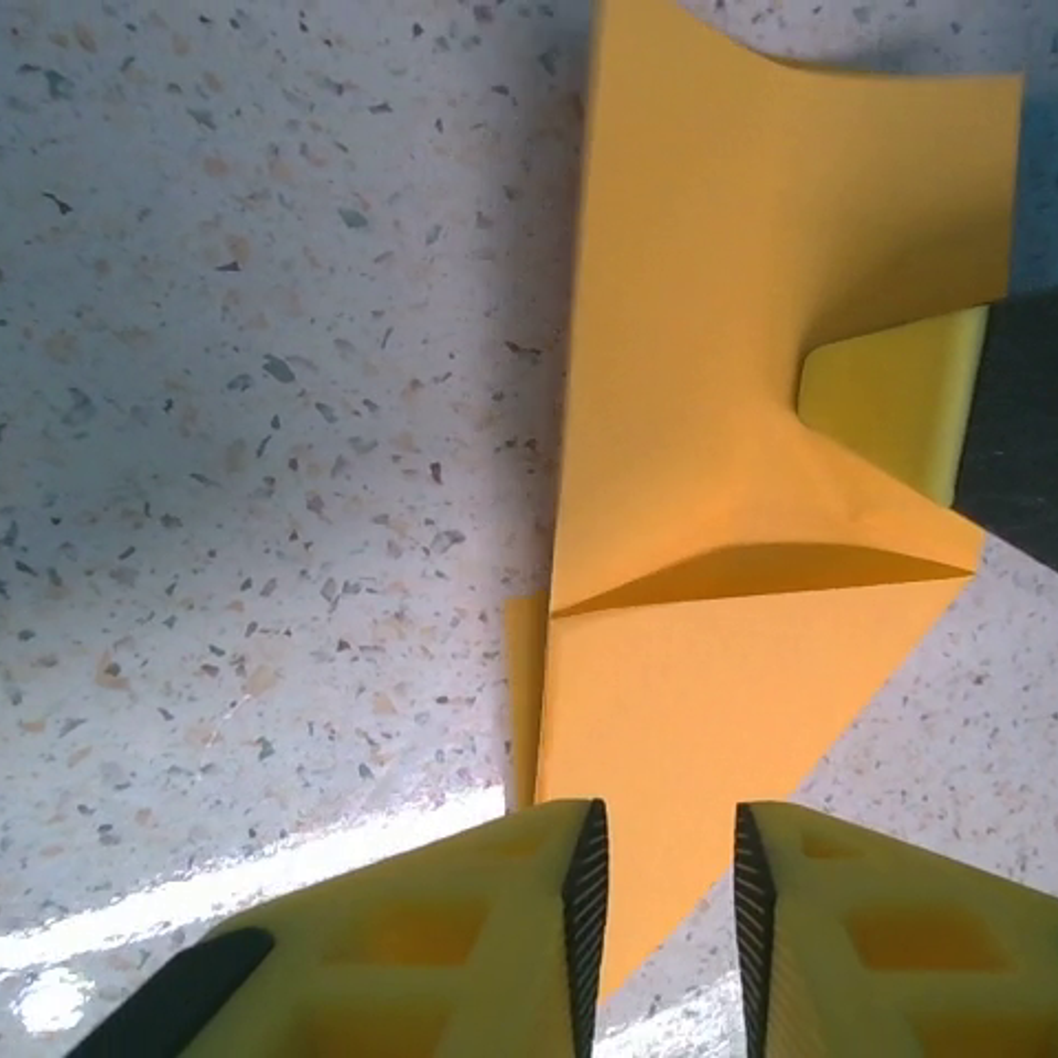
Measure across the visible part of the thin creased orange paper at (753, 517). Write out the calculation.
Actual size ≈ 17.5 cm
Edge pixels: (696, 902), (820, 69)
Size in the image = √((820 − 696)² + (902 − 69)²) = 842 px
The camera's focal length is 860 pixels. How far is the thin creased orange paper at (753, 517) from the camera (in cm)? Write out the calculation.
Distance from the camera = focal length × actual size / size in the image = 860 × 17.5 / 842 = 17.9 cm
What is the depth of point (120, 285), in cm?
12.1
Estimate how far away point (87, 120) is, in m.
0.116
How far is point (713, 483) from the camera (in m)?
0.171
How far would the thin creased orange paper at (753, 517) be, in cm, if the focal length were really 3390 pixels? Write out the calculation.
Distance from the camera = focal length × actual size / size in the image = 3390 × 17.5 / 842 = 70.5 cm
